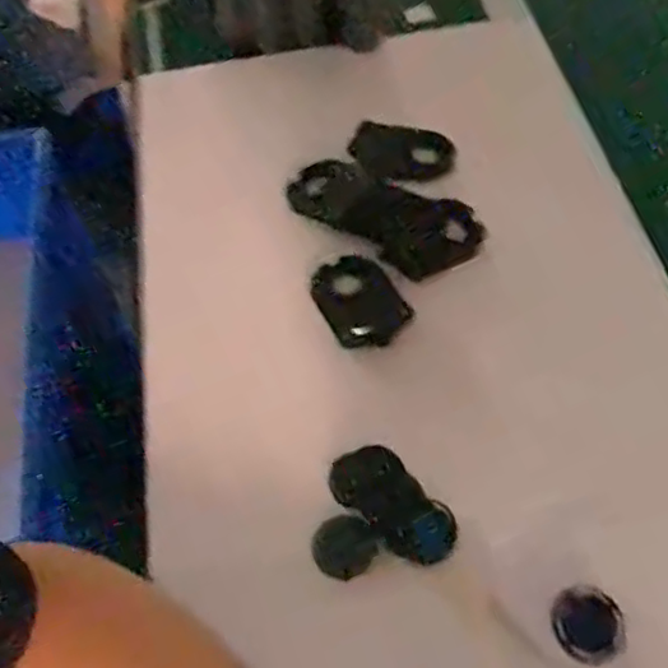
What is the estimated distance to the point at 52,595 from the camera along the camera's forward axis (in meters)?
0.434

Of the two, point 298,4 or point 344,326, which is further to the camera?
point 298,4

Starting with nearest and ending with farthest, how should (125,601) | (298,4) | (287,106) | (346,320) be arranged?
(125,601) < (346,320) < (298,4) < (287,106)

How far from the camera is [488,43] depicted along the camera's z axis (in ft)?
2.430

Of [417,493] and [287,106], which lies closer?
[417,493]

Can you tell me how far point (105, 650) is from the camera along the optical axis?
0.424 meters

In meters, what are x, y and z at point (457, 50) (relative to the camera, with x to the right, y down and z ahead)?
(0.121, -0.278, 0.752)

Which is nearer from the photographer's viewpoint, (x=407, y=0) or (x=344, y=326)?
(x=344, y=326)

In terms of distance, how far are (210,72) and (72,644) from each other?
54.1 centimetres

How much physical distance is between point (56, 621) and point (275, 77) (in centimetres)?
54.7

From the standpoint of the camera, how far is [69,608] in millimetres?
432

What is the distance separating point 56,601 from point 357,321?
26.3 centimetres

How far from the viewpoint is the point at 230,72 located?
756mm

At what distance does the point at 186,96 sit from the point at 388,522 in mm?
498

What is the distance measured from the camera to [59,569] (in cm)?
43.9

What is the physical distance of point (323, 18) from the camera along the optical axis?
732mm

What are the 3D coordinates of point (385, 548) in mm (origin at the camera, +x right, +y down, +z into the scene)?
(31, 131, 468)

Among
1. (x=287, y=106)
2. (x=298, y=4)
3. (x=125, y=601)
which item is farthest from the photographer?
(x=287, y=106)

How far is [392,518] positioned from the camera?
1.539 ft

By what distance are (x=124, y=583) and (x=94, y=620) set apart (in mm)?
25

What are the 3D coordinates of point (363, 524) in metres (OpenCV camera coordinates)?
(0.018, 0.117, 0.470)

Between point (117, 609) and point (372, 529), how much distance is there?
15.4cm

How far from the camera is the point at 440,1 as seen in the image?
73.3 centimetres
